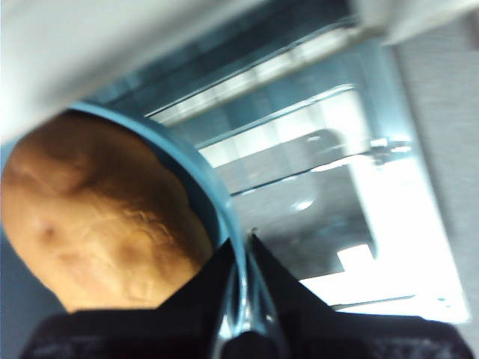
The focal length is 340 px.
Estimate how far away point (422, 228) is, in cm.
19.5
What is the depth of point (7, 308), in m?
0.15
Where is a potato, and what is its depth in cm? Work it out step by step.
Position in the image: (96, 217)
Endpoints: (35, 275), (158, 160)
Size in pixels = √((158 - 35)² + (275 - 160)²) = 168 px
Real size ≈ 5.5 cm
Depth = focal length × real size / size in pixels = 340 × 5.5 / 168 = 11.1 cm
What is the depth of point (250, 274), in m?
0.11
